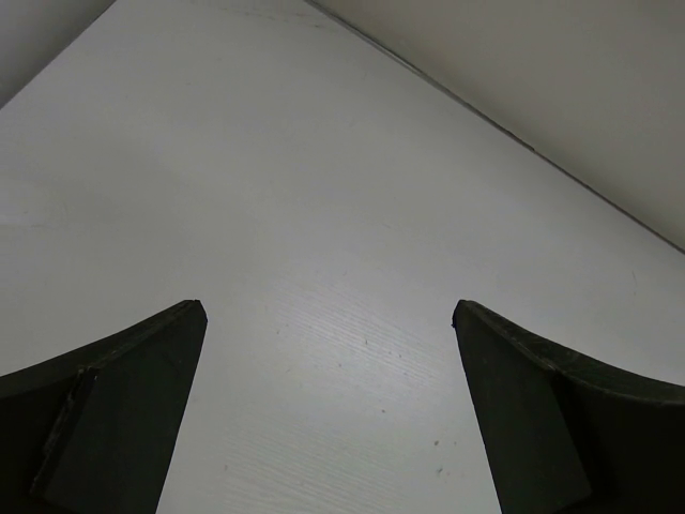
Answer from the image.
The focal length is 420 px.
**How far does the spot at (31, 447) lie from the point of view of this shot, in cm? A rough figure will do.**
Roughly 7 cm

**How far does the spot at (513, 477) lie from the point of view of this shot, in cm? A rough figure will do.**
Roughly 10 cm

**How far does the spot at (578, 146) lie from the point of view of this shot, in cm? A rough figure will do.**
Roughly 68 cm

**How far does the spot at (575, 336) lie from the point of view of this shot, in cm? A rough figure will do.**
Roughly 58 cm

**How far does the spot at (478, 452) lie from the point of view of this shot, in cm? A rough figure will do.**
Roughly 46 cm

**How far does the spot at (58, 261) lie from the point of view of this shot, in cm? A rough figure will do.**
Roughly 36 cm

